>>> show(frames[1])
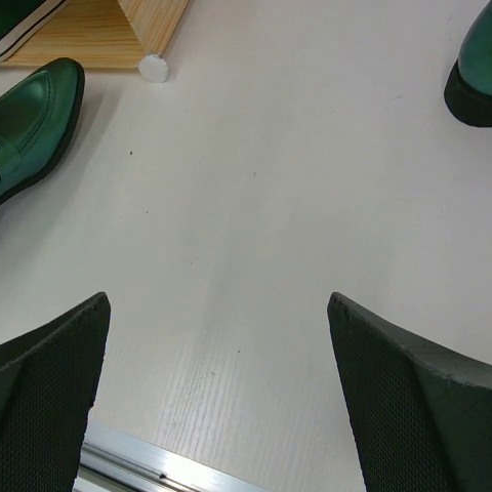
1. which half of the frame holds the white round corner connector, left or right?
left
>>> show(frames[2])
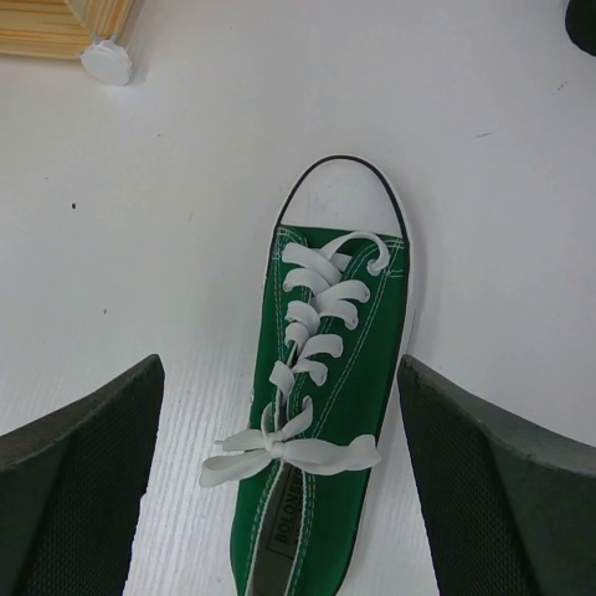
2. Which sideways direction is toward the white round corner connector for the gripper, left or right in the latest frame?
left
